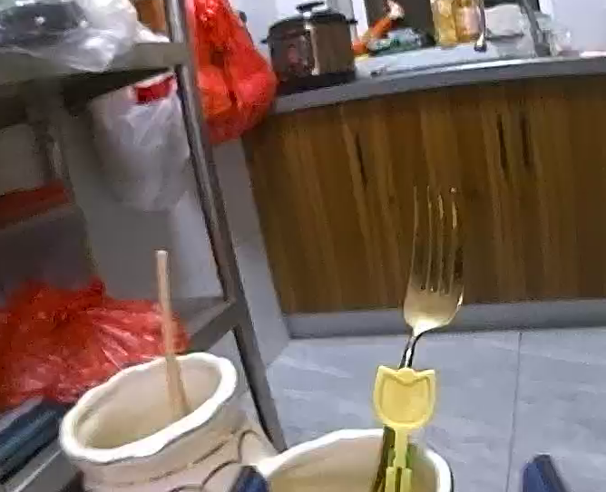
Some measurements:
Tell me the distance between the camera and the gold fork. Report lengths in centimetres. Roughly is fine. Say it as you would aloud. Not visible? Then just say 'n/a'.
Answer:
Twenty-three centimetres
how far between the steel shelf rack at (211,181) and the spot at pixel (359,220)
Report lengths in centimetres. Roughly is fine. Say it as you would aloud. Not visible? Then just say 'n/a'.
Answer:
Eighty-two centimetres
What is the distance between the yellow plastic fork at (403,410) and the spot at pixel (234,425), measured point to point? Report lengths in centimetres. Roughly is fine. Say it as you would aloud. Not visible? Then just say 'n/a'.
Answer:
Seven centimetres
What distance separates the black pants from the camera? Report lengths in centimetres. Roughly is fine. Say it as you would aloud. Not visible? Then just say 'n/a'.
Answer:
n/a
